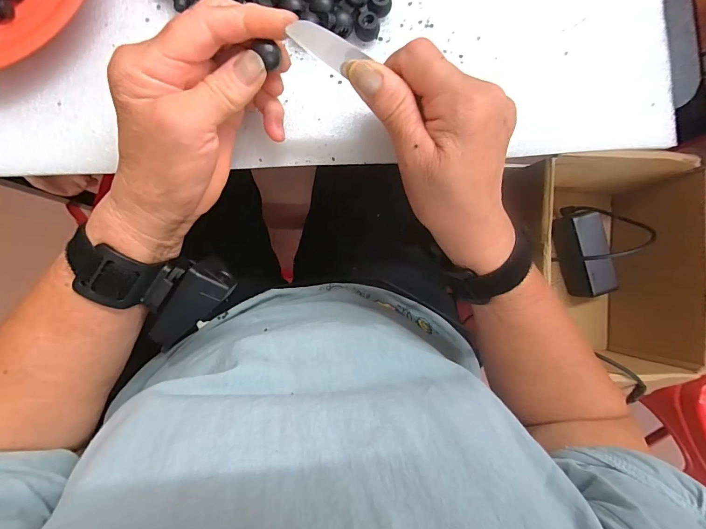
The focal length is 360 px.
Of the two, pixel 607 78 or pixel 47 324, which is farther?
pixel 607 78

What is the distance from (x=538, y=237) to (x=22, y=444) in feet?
1.69

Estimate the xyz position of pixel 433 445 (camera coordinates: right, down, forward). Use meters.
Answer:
(0.046, 0.104, 0.208)

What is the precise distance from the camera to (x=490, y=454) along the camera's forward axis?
0.21 meters

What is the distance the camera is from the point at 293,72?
10.27 inches

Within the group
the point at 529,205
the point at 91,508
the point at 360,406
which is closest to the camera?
the point at 91,508

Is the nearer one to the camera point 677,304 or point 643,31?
point 643,31

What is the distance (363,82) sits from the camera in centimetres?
20.4

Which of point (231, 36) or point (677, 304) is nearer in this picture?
point (231, 36)

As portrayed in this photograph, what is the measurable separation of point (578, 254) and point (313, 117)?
479mm

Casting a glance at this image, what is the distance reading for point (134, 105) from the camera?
187 millimetres

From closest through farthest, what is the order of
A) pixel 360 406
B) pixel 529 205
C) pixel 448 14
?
pixel 360 406 → pixel 448 14 → pixel 529 205

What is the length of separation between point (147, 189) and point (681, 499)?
1.230 feet

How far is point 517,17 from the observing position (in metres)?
0.27

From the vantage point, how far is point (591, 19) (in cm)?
27.4

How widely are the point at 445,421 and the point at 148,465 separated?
0.538 feet

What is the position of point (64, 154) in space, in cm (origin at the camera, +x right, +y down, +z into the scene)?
(-19.9, -7.6, 24.9)

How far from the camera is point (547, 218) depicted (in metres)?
0.44

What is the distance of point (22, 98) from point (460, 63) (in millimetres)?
309

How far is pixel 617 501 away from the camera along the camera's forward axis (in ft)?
0.66

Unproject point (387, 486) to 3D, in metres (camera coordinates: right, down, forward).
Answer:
(0.018, 0.118, 0.193)

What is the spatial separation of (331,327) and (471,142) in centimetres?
17.5

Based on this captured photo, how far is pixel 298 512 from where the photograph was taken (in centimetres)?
17.7
